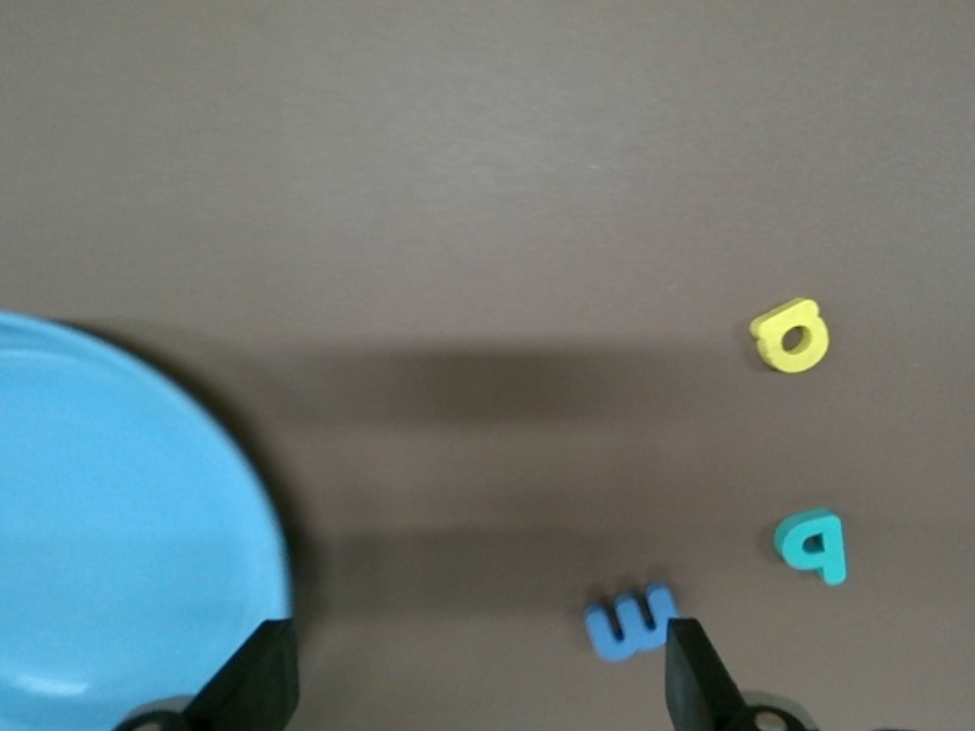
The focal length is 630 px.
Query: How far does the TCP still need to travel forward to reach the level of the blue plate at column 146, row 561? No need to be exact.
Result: 3 inches
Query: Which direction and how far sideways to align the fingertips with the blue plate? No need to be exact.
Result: Left 5 inches
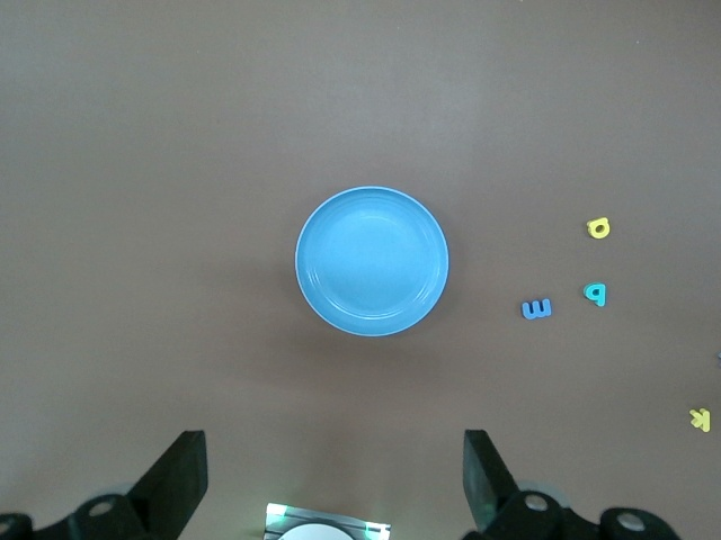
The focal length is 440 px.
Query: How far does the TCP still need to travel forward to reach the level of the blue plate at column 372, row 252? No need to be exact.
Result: 17 inches
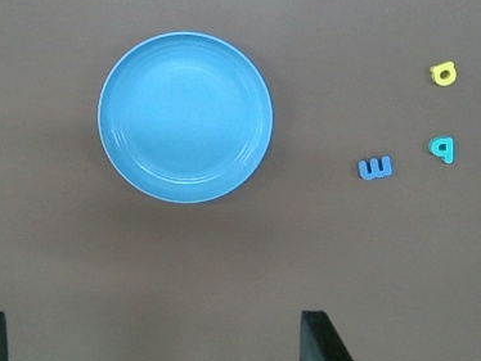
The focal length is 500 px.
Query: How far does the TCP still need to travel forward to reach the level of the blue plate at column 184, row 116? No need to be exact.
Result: 17 inches
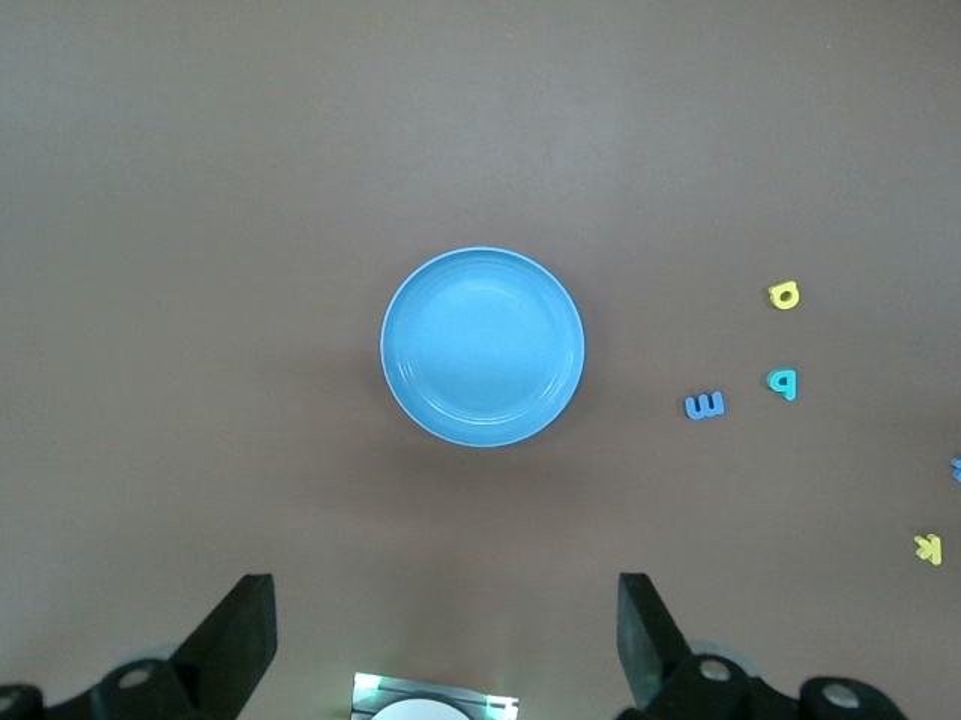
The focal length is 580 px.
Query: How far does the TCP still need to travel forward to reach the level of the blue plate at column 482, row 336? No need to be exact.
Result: 17 inches
